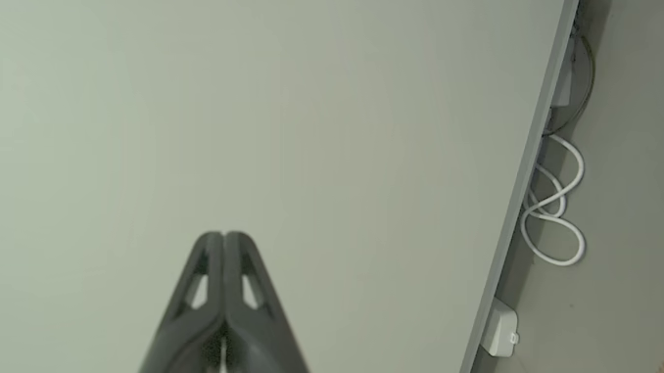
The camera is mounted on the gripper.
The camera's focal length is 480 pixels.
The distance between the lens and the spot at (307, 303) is 849mm.
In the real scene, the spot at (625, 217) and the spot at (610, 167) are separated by 72mm, point to point.
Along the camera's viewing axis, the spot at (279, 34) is 667mm out.
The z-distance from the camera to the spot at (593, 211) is 764mm.
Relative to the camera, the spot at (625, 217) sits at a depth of 708mm.
